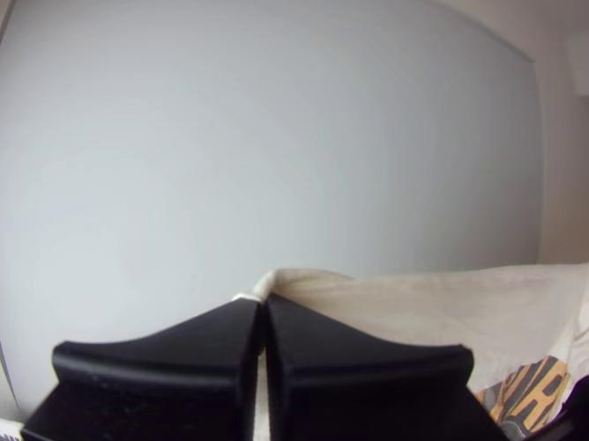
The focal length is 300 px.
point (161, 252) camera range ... 60.4 cm
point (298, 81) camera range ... 63.9 cm
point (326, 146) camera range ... 66.3 cm
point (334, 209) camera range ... 67.8 cm
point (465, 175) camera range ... 75.3 cm
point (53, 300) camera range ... 55.1 cm
